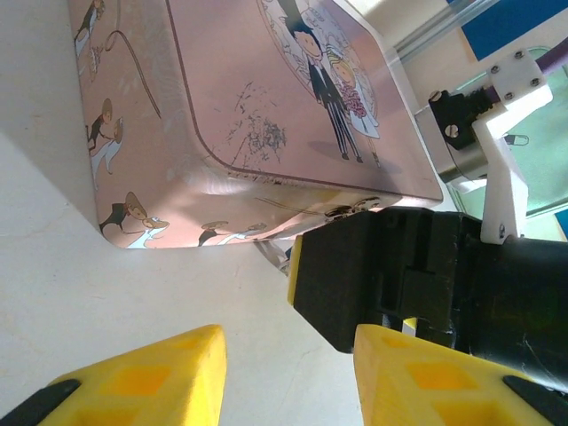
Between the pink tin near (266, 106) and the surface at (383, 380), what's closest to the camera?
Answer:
the surface at (383, 380)
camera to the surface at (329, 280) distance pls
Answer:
about 153 millimetres
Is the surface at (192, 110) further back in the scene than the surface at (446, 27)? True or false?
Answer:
false
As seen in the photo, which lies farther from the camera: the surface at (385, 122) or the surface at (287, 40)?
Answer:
the surface at (385, 122)
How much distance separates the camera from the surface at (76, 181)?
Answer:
about 163 millimetres
